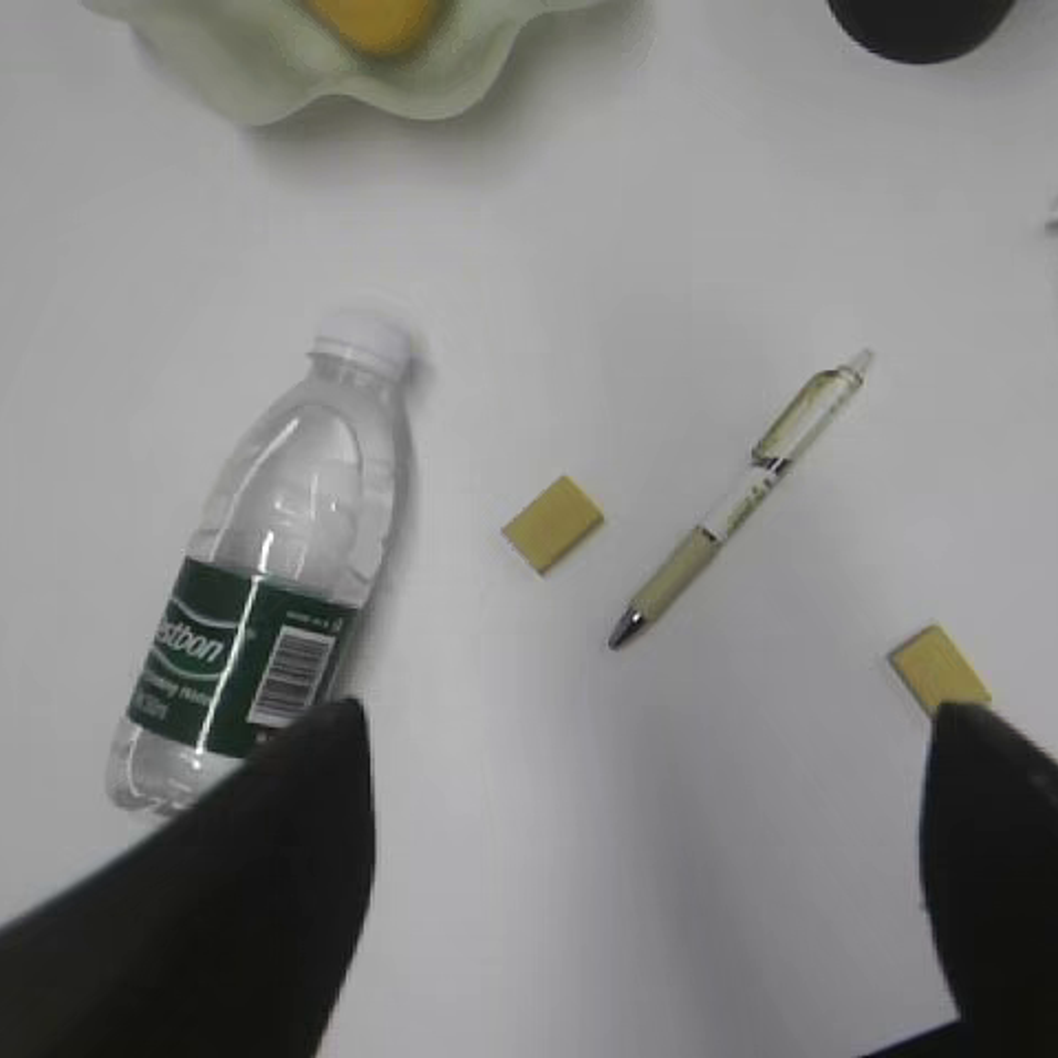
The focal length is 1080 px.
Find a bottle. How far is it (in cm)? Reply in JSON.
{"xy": [272, 583], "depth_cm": 34.2}
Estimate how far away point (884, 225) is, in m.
0.421
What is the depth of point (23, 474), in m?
0.398
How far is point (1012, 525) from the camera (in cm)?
40.9
